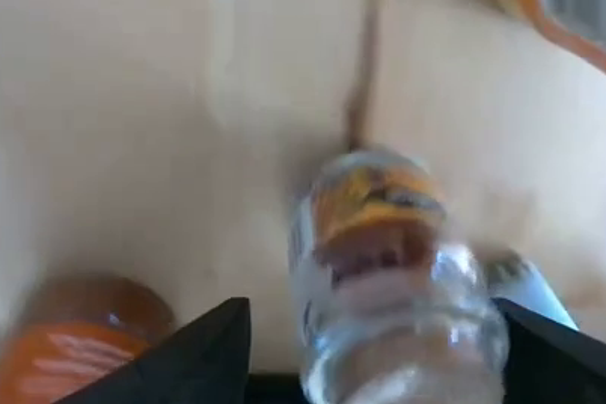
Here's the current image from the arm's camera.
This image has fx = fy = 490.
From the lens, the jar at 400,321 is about 0.077 meters away.
